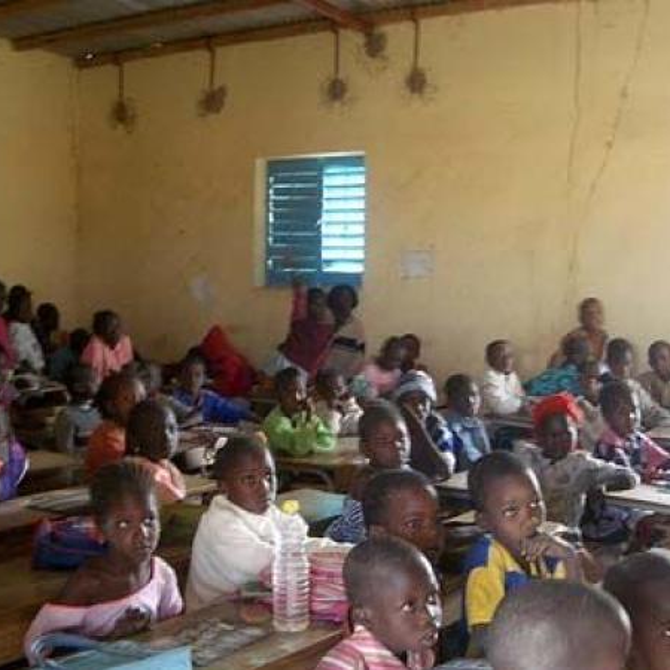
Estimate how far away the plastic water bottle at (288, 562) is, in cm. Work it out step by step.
Endpoints: (290, 507), (290, 632)
True span ≈ 30.1 cm
Apparent span = 632 − 507 = 125 px
Focal length ≈ 1060 px
Depth = focal length × true span / apparent span = 1060 × 30.1 / 125 = 255.2 cm
